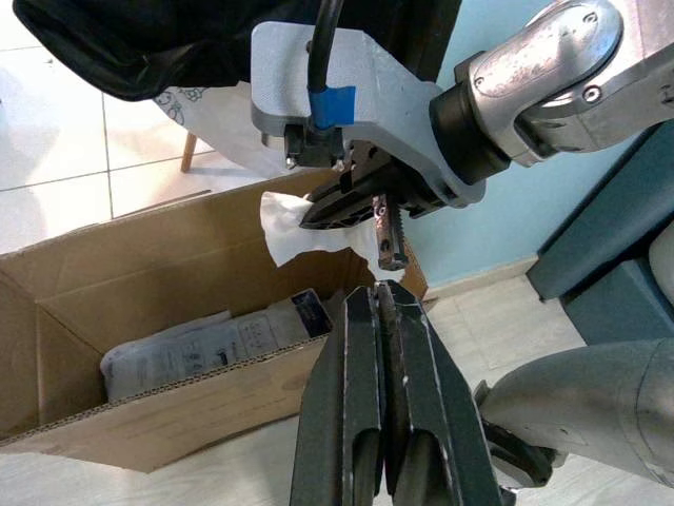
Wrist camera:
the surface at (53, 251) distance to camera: 42.9 centimetres
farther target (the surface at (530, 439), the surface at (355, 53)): the surface at (530, 439)
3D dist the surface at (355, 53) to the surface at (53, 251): 39.6 centimetres
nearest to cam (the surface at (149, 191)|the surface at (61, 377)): the surface at (61, 377)
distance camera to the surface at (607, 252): 80.5 centimetres
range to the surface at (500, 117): 18.3 centimetres
